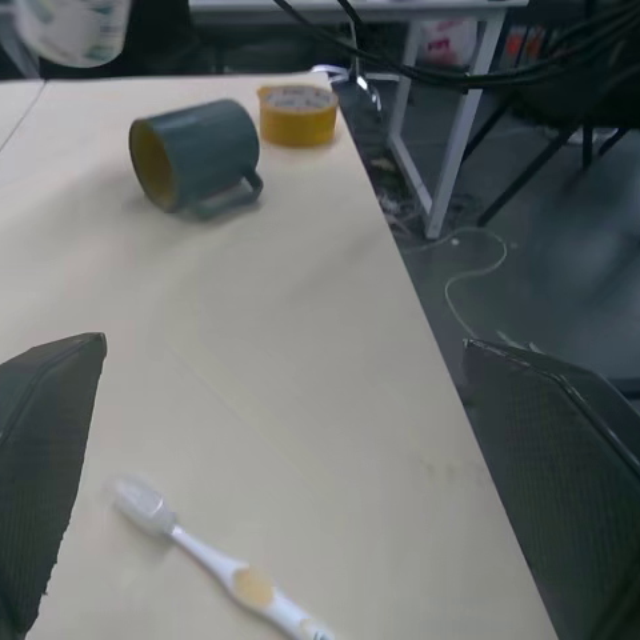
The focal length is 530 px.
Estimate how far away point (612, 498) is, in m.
0.063
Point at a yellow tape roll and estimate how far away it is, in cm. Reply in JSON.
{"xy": [299, 112], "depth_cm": 57.0}
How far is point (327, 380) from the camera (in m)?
0.343
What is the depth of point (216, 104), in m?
0.469
